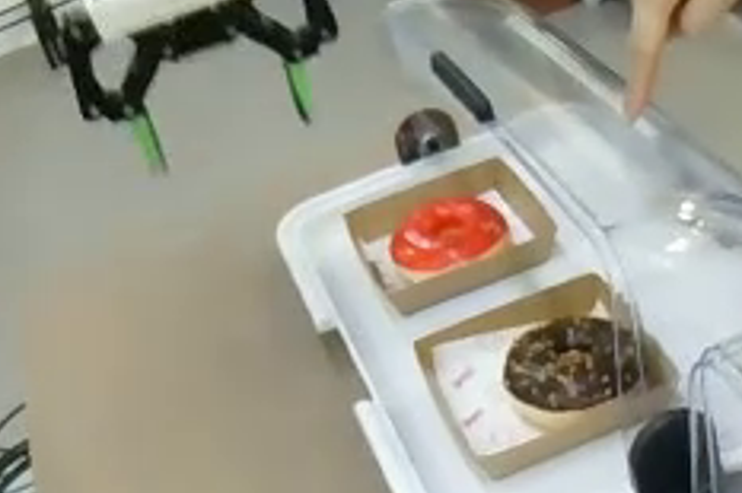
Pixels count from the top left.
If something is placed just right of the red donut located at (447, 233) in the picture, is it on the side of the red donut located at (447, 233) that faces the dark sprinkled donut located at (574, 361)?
Yes
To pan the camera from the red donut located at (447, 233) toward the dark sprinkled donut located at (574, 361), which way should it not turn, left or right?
Left
